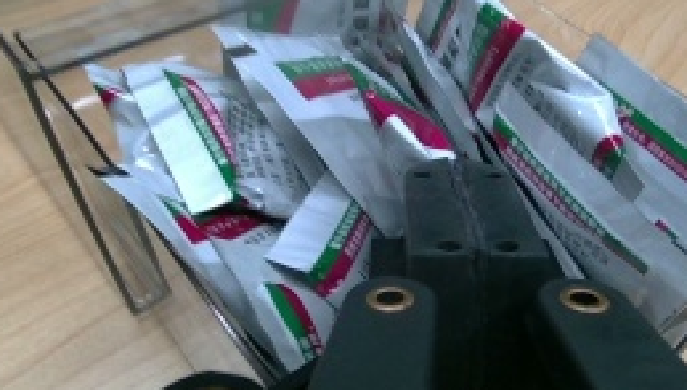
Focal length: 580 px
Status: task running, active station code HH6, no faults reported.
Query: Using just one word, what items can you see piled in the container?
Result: Packets
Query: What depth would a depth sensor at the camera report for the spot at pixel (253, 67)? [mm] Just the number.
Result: 146
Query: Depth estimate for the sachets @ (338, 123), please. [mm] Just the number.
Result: 151
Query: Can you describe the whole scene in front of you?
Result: I see a clear plastic container filled with a pile of silver-white packets that have green and red stripes. The container sits on a light wood-grain surface. My black gripper reaches in from the bottom of the view, over the packets.
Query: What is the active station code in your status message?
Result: The active station code is HH6.
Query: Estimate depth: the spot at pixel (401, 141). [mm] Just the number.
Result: 145
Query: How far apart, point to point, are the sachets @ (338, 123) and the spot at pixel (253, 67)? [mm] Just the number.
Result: 26
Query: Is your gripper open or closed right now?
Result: My gripper looks closed, with its two black jaws together.
